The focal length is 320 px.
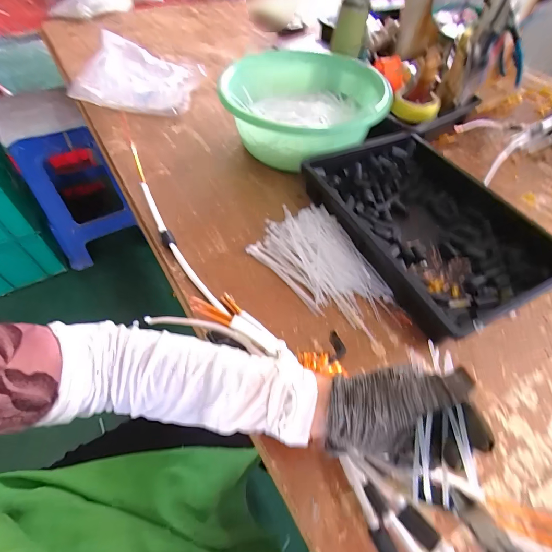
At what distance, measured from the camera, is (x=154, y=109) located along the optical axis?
28.29 inches

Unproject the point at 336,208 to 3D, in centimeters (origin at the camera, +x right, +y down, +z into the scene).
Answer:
(9.4, -10.4, 49.8)

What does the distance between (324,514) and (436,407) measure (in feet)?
0.51

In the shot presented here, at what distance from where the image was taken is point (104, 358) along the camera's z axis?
0.28 meters

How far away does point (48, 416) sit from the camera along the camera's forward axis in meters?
0.25

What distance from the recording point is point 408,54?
0.92 m

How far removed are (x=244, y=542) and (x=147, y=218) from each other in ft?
1.72

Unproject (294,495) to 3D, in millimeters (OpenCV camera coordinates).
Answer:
(18, 214, 311)

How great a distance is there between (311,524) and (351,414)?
4.95 inches

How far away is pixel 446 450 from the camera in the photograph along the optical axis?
248 mm

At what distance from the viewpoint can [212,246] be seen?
0.50m

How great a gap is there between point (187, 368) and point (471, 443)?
0.24m

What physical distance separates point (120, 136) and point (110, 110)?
9.8cm

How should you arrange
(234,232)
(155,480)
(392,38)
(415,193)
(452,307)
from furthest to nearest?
(392,38)
(415,193)
(234,232)
(452,307)
(155,480)

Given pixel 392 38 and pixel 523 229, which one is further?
pixel 392 38

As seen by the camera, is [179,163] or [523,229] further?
[179,163]

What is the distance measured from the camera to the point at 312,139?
514mm

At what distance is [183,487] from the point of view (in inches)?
16.03

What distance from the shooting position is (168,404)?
0.29 metres

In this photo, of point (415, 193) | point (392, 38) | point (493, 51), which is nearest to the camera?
point (415, 193)

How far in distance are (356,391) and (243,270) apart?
25.5 cm

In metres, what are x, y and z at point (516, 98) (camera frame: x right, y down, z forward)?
(0.636, -0.471, 0.848)

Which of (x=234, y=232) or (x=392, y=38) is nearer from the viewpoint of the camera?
(x=234, y=232)
